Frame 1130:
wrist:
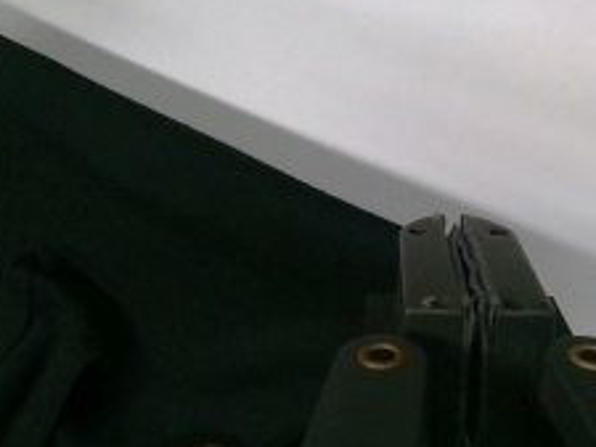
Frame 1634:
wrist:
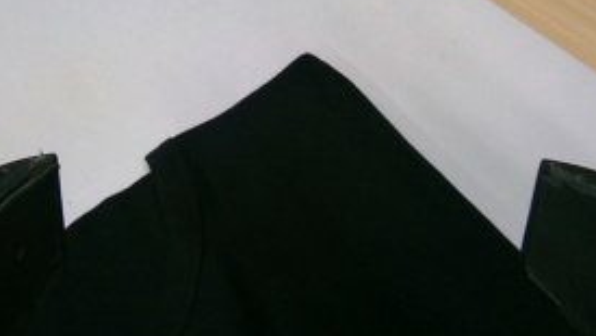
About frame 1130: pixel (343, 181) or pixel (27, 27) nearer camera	pixel (343, 181)
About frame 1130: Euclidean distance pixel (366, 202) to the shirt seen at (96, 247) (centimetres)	11.2
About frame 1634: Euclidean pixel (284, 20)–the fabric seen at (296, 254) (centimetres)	14.1
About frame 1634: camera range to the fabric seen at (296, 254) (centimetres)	20.8
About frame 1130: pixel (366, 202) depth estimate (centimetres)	24.2
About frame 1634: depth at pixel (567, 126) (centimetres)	23.4
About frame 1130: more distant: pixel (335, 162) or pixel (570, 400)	pixel (335, 162)
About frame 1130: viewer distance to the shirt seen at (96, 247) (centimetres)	25.2
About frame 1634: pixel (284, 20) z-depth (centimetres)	27.4
